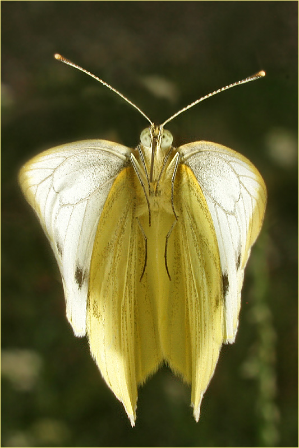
Query: What is the depth value of the butterfly at <148, 247>? Use centimeters. Round it.
Result: 6
